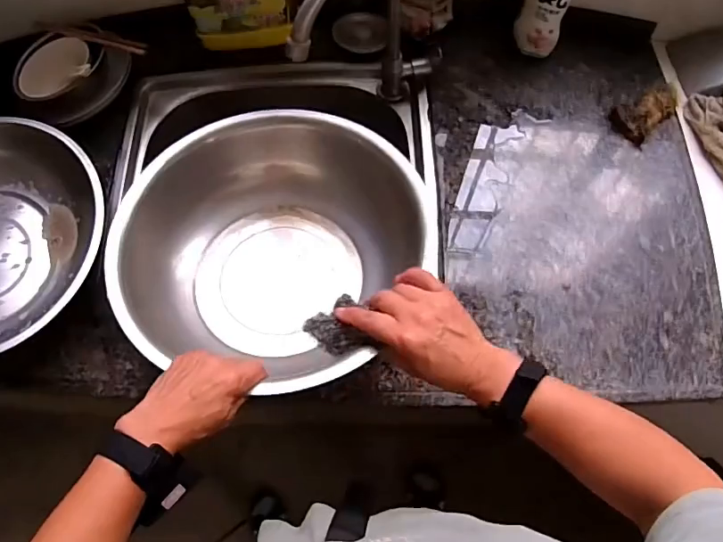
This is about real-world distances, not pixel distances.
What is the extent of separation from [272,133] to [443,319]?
0.848ft

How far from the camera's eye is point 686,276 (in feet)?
2.045

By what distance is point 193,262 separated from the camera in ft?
1.989

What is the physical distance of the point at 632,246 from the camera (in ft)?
2.081

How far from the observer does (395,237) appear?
0.581 m

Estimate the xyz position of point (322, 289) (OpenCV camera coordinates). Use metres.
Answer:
(-0.043, 0.020, 0.613)

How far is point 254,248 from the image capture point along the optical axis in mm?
643

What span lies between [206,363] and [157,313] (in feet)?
0.400

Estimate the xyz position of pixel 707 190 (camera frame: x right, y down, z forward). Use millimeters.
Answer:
(491, -124, 662)

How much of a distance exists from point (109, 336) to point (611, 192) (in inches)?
25.40

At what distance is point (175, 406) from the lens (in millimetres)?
402

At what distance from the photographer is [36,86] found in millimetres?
619

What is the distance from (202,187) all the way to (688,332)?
0.601 meters

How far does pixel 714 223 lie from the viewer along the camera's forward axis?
0.645 m

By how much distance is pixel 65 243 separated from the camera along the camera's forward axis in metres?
0.616

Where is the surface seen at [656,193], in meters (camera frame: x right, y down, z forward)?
(0.398, -0.112, 0.661)
